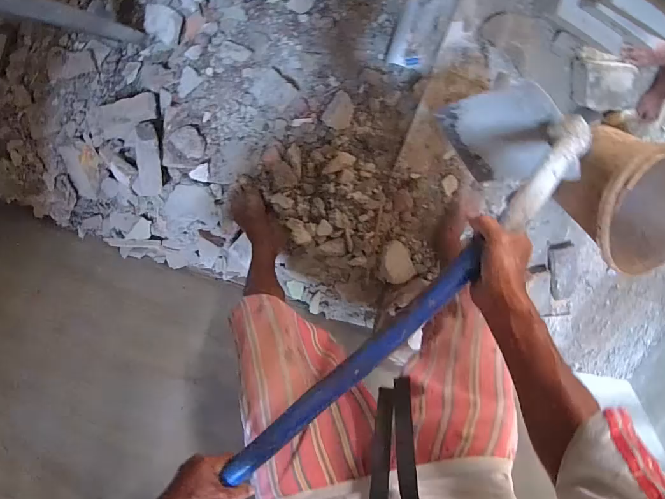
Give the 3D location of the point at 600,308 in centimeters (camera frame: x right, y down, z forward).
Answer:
(99.2, 23.1, 119.5)

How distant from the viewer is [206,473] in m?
0.414

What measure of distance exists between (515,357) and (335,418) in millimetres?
283

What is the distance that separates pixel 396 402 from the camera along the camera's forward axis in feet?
1.608

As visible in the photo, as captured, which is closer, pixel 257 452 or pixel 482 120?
pixel 257 452

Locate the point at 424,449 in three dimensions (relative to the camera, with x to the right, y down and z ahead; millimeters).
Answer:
(130, 286, 494)

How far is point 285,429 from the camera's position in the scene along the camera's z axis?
1.400 ft

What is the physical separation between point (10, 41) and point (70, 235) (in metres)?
0.646

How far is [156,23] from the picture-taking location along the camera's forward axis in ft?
2.692

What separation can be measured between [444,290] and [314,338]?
0.363 m

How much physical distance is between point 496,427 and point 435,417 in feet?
0.301

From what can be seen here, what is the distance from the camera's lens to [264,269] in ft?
2.940

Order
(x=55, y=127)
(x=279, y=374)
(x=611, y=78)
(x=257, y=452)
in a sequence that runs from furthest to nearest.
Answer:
1. (x=55, y=127)
2. (x=611, y=78)
3. (x=279, y=374)
4. (x=257, y=452)

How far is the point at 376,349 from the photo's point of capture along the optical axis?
426 millimetres

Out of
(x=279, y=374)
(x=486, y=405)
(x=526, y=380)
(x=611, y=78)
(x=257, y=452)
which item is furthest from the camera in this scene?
(x=611, y=78)

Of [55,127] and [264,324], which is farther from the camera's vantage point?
[55,127]

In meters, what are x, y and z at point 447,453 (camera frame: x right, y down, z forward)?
(0.158, 0.284, 0.472)

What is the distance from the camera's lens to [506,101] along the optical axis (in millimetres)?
524

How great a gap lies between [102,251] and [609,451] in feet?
4.016

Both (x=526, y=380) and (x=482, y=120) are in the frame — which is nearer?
(x=526, y=380)

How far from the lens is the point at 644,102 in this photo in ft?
2.582

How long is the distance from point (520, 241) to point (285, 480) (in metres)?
0.436

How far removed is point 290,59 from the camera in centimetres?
89.4
